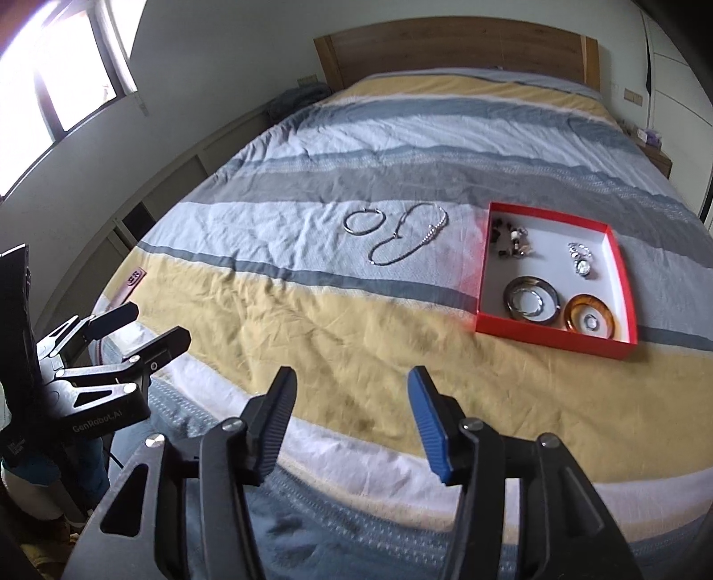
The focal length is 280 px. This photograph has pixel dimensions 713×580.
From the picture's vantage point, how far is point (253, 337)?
344 millimetres

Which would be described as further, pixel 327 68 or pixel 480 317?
pixel 327 68

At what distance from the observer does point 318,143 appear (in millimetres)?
788

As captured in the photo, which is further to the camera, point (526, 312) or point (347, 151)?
point (347, 151)

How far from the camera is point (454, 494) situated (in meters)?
0.181

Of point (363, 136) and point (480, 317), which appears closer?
point (480, 317)

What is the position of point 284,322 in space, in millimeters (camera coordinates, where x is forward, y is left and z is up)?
(344, 88, -29)

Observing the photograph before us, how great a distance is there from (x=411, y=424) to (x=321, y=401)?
0.094 metres

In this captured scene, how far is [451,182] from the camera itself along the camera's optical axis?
456 millimetres

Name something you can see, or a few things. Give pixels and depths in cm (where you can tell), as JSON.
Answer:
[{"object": "amber round dish", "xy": [589, 314]}, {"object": "small silver trinket", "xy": [580, 260], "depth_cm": 28.4}, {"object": "dark-rimmed round dish", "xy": [530, 299], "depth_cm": 28.3}]

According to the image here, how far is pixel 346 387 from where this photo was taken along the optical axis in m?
0.273

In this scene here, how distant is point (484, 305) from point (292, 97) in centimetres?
198.3

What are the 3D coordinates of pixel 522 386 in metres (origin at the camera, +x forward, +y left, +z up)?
(0.223, -0.167, -0.085)

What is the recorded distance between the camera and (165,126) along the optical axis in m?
1.009

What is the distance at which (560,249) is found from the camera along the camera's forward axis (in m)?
0.308

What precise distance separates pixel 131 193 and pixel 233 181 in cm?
81.1

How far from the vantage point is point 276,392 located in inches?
3.95

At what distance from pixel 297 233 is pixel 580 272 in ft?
1.513
